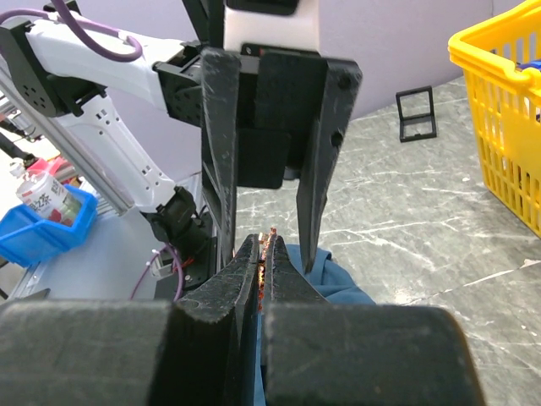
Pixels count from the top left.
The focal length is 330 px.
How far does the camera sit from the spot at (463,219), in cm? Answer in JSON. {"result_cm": 49.7}
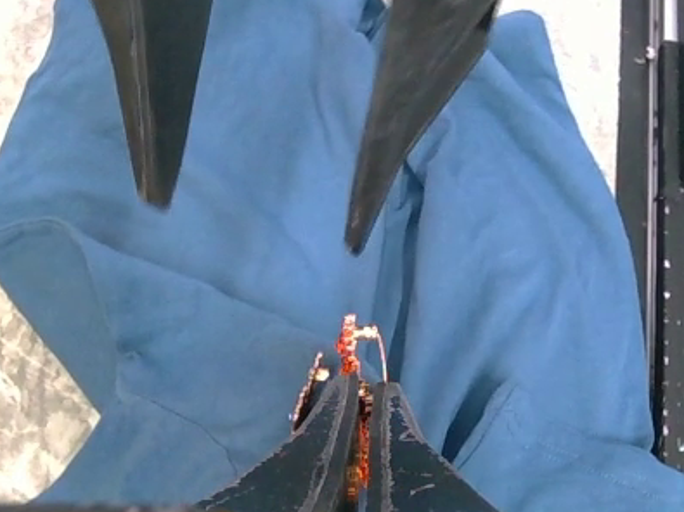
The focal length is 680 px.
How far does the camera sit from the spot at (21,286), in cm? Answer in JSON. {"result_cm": 35.0}
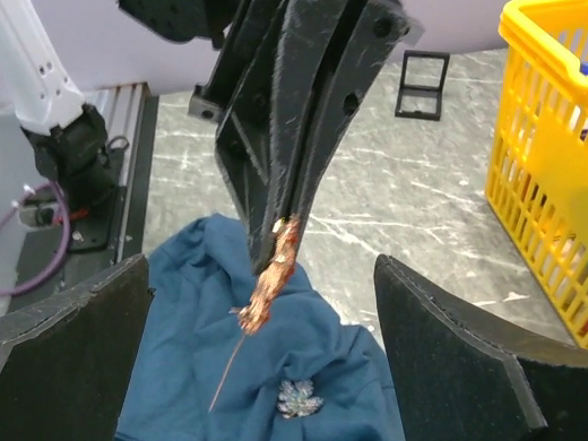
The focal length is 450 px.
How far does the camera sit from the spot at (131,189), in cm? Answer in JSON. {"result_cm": 63.4}
